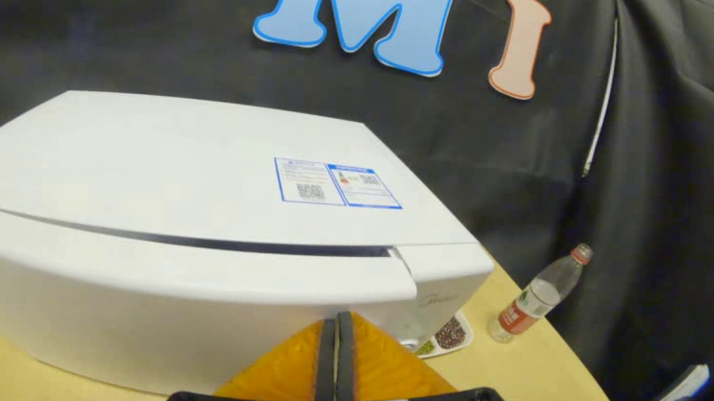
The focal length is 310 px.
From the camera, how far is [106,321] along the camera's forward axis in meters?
0.11

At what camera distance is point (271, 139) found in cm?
27.3

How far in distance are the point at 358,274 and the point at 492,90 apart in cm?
62.0

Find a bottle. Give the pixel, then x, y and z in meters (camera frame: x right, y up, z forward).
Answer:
(538, 296), at (0.285, -0.174, 0.398)

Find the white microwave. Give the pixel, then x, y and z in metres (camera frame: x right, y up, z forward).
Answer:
(181, 233), at (-0.088, -0.020, 0.136)

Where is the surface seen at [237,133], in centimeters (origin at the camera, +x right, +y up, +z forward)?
(-11.1, 7.0, 26.5)

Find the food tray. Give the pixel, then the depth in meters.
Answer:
(447, 336), 0.450 meters

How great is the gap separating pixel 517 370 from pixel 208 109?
650 mm

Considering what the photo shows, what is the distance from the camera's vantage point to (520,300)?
43.1cm

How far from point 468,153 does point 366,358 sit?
636mm

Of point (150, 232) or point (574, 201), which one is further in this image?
point (574, 201)

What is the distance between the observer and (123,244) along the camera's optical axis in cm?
11.4

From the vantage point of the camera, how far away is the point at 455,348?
1.393ft

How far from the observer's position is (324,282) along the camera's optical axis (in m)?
0.14

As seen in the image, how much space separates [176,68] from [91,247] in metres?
0.41

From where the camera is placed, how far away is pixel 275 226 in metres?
0.17

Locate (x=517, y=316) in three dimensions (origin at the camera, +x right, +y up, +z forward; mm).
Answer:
(268, -221, 428)

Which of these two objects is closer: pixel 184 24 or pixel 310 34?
pixel 184 24

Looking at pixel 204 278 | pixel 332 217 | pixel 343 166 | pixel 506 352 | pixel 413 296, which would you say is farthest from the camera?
pixel 506 352

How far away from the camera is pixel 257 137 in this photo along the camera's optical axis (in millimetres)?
267
